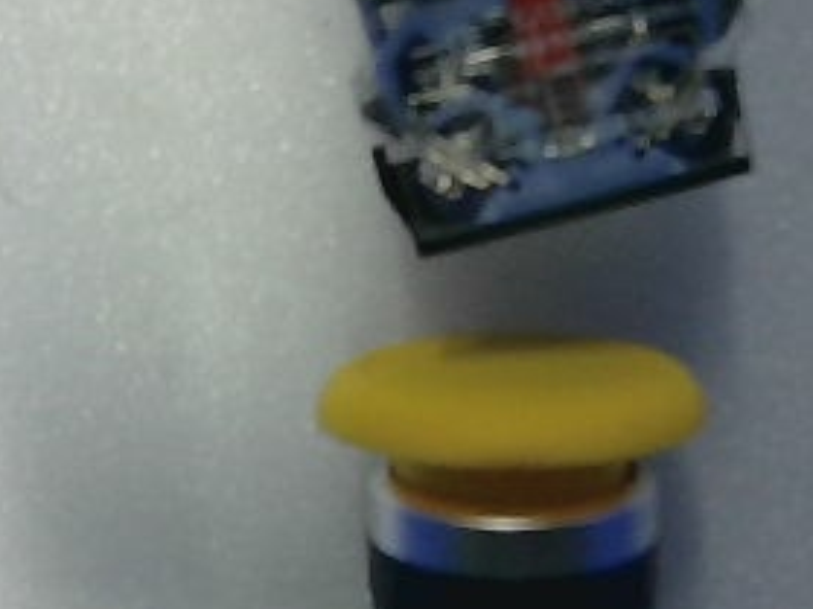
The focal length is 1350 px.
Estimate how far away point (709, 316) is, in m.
0.153
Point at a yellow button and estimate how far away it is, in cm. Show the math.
Position in the image: (473, 400)
Edge pixels: (321, 403), (703, 403)
Apparent size = 703 - 321 = 382 px
Real size ≈ 3.8 cm
Depth = focal length * real size / apparent size = 1350 * 3.8 / 382 = 13.4 cm
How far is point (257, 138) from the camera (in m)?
0.156
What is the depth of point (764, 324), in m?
0.153
